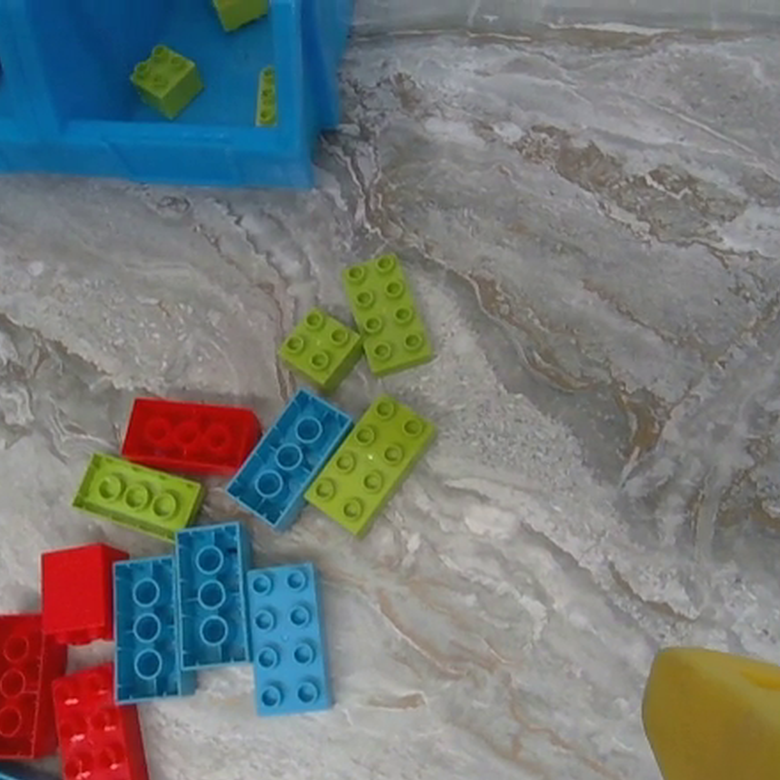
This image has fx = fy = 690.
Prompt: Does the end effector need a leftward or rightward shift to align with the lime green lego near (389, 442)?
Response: Right

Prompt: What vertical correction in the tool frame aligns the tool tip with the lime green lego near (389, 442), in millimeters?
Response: Down by 74 millimeters

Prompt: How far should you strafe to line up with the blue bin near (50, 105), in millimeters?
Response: Left by 134 millimeters

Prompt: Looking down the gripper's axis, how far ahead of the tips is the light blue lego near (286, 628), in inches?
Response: ~6.7 inches

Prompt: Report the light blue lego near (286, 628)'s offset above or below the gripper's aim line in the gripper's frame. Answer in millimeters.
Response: Down by 141 millimeters

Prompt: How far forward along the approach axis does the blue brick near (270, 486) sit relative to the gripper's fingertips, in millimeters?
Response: ~221 millimeters

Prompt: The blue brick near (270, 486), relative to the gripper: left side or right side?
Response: Left

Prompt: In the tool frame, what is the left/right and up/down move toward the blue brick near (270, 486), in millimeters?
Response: Left by 14 millimeters and down by 97 millimeters

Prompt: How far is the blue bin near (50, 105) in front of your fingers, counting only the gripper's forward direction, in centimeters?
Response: ~34.1 centimeters

